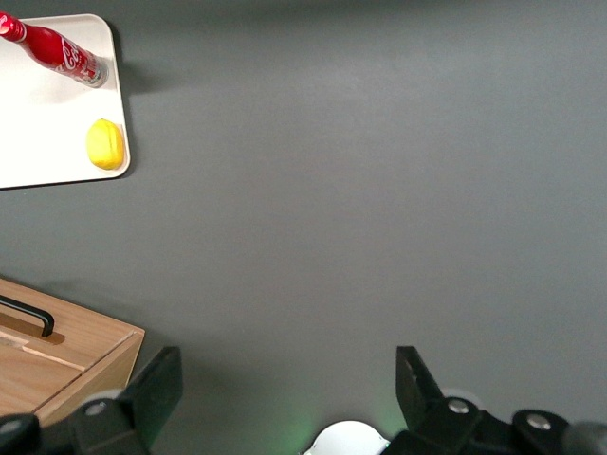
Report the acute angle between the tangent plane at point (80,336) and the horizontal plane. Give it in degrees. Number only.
90
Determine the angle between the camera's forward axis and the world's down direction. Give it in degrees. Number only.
7
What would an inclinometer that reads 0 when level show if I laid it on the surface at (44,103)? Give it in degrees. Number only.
0
